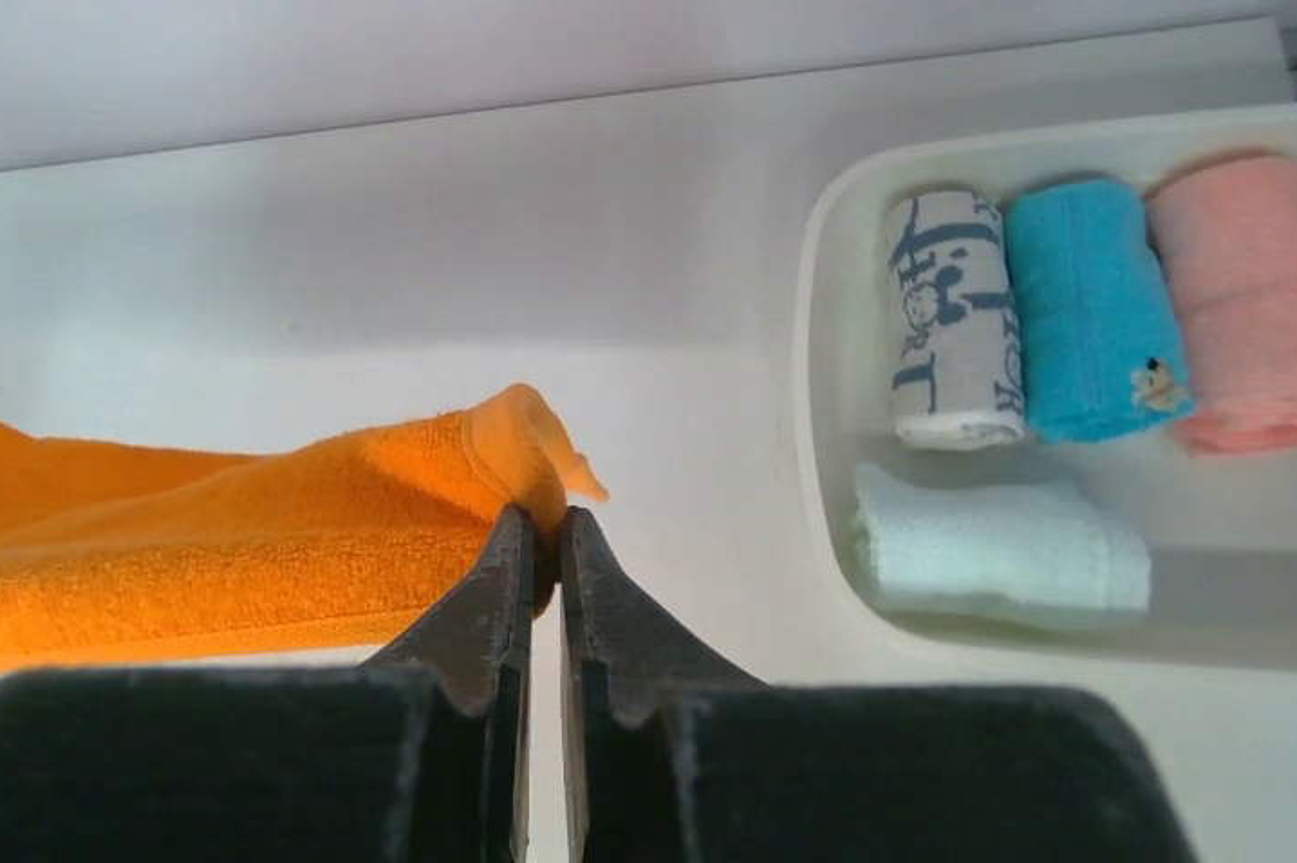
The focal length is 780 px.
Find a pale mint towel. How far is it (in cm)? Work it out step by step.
Position in the image: (998, 537)
Edge pixels: (995, 619), (1008, 484)
Size in pixels = √((1008 - 995)² + (619 - 484)²) = 136 px
Actual size ≈ 6.8 cm
Depth = focal length · actual size / size in pixels = 780 · 6.8 / 136 = 39.0 cm
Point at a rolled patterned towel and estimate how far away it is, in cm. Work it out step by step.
Position in the image: (949, 322)
Edge pixels: (945, 190), (960, 449)
Size in pixels = √((960 - 945)² + (449 - 190)²) = 259 px
Actual size ≈ 14.1 cm
Depth = focal length · actual size / size in pixels = 780 · 14.1 / 259 = 42.5 cm
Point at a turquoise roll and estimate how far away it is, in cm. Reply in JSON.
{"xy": [1091, 307], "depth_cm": 38.8}
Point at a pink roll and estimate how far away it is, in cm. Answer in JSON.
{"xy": [1241, 304], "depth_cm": 37.1}
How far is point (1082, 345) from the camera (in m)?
0.387
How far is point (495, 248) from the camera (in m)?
0.564
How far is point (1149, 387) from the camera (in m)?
0.374
